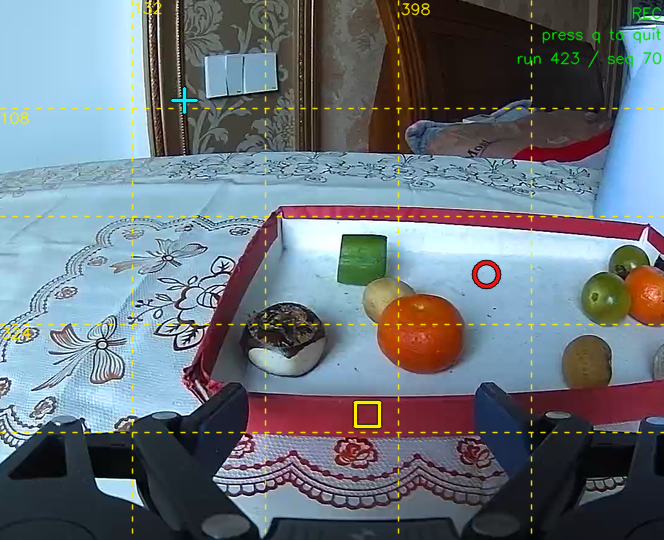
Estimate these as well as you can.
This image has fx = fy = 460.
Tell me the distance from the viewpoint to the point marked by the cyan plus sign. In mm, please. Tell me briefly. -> Close to 852 mm.
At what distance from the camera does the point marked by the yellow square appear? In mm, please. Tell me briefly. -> Somewhere near 175 mm.
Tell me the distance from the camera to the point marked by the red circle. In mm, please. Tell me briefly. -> Approximately 315 mm.
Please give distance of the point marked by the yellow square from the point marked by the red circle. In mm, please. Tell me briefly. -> It's about 178 mm.
